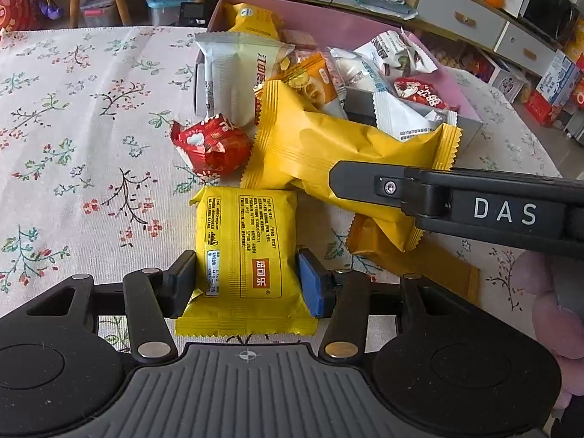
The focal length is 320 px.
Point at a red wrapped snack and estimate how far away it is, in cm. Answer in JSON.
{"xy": [211, 145], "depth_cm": 18.2}
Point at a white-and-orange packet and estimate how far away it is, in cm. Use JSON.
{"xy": [239, 73], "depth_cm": 19.3}
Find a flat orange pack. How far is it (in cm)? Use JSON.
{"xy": [437, 263], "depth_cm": 17.7}
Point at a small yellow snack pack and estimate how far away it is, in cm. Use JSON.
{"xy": [247, 251], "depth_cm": 13.9}
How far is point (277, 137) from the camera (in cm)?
18.0
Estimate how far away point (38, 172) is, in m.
0.194
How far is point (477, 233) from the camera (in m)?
0.072
